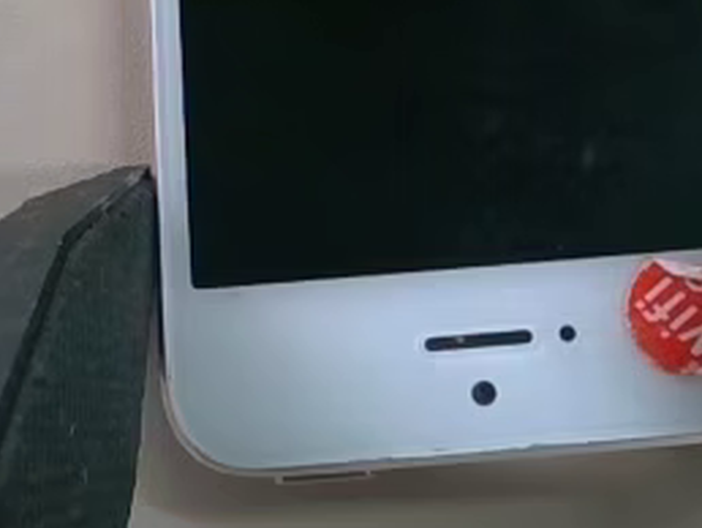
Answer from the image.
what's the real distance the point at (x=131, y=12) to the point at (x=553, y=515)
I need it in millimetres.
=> About 66 mm
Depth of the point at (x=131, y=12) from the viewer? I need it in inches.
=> About 4.3 in
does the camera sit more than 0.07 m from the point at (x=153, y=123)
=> Yes
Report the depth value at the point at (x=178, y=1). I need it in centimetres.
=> About 10.2 cm
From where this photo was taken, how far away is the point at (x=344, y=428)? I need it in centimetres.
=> About 9.7 cm
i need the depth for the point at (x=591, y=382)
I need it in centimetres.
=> About 9.8 cm
